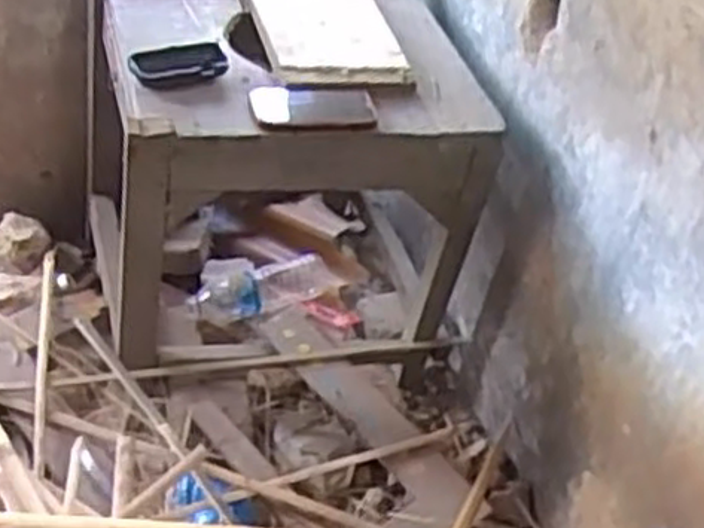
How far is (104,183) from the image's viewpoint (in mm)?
1495

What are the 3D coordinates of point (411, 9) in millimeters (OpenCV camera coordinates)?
(75, -332, 1363)

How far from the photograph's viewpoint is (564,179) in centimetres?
115.4

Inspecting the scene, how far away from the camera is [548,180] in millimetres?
1183

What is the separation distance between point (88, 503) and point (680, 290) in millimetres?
680

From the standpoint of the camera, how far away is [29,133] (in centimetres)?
148.4

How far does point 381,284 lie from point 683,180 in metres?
0.658

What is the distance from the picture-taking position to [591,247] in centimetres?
111.9

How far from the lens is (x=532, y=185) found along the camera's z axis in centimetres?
119.2

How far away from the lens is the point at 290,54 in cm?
118.2

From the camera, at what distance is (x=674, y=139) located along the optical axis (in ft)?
3.227

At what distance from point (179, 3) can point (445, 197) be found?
41.5 cm

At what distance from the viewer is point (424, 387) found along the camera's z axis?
1460 mm

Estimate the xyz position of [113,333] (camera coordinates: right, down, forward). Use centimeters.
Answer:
(-32.5, 9.5, 137.4)

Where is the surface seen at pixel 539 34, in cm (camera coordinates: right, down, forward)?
(20.7, -25.6, 117.8)

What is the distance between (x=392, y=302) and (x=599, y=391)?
436mm

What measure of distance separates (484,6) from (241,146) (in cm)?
39.7

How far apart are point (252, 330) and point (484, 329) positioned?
12.31 inches
